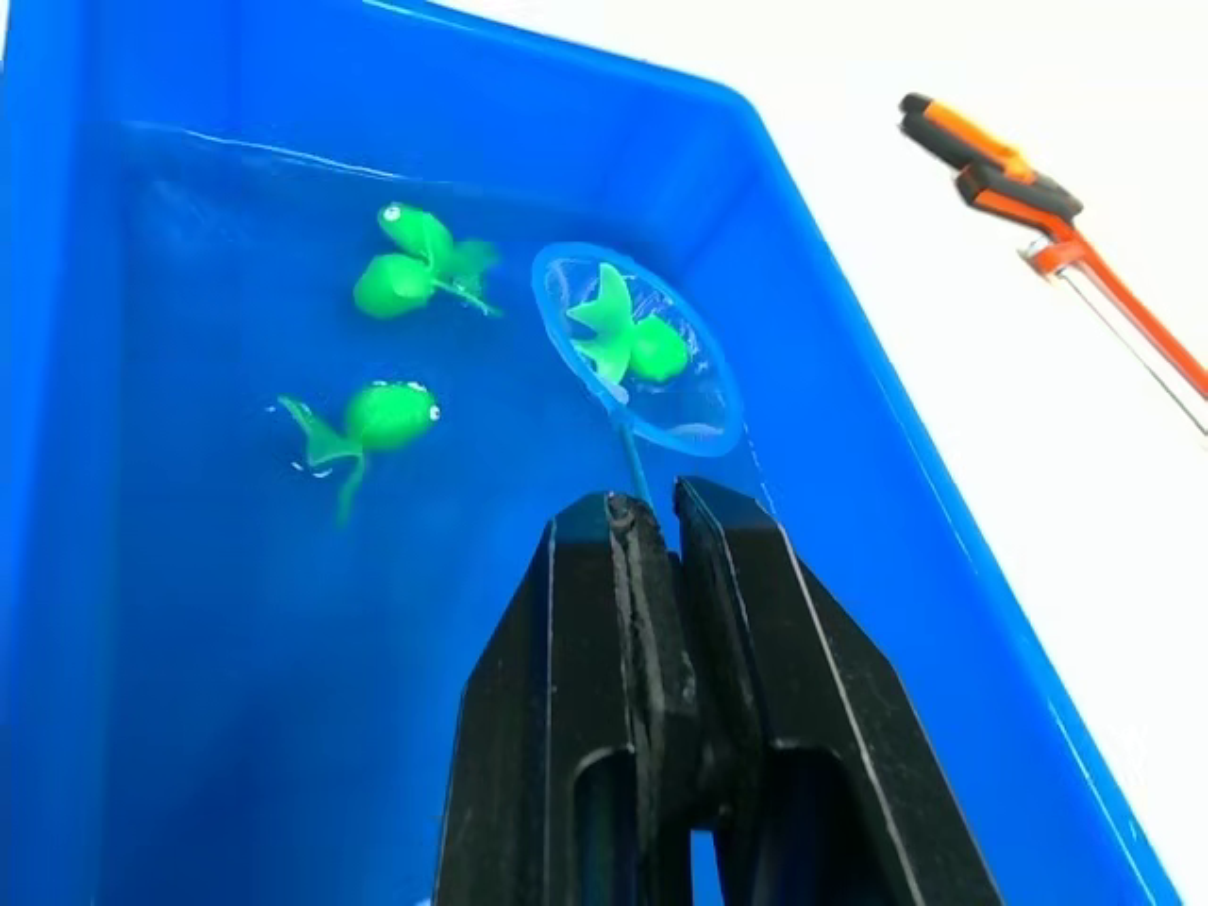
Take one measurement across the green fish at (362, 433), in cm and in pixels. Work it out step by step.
Real size ≈ 3.3 cm
Edges: (307, 462), (433, 398)
Size in pixels = √((433 − 307)² + (462 − 398)²) = 141 px
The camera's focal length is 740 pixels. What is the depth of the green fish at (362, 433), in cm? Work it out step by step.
Depth = focal length × real size / size in pixels = 740 × 3.3 / 141 = 17.3 cm
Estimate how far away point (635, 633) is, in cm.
6.5
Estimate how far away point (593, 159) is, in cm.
24.4
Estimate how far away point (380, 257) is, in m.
0.193
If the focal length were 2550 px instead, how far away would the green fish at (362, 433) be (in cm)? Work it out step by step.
Depth = focal length × real size / size in pixels = 2550 × 3.3 / 141 = 59.7 cm
